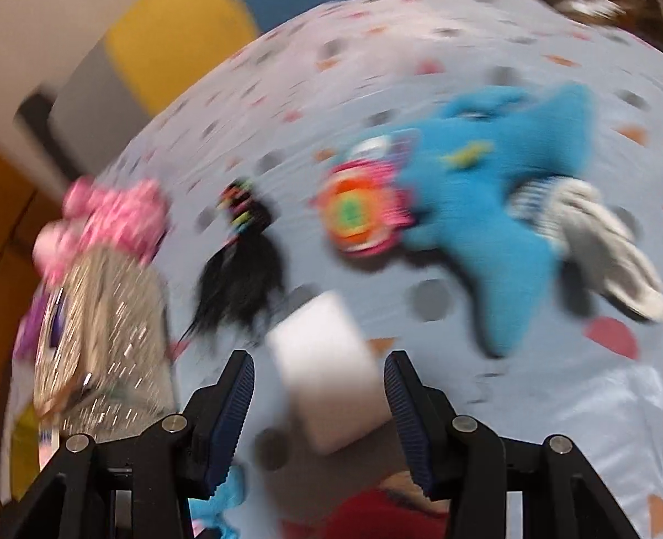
[INFO] depth at the white foam block located at 325,378: 192 millimetres.
[INFO] depth excess of pixel 280,308 over the grey striped sock located at 597,247: 128 millimetres.
[INFO] further back: pixel 241,200 or pixel 89,386: Pixel 241,200.
[INFO] distance between pixel 412,297 and the grey striped sock located at 597,247: 121 millimetres.
[INFO] point-to-point distance pixel 546,74–pixel 316,237: 290 millimetres.
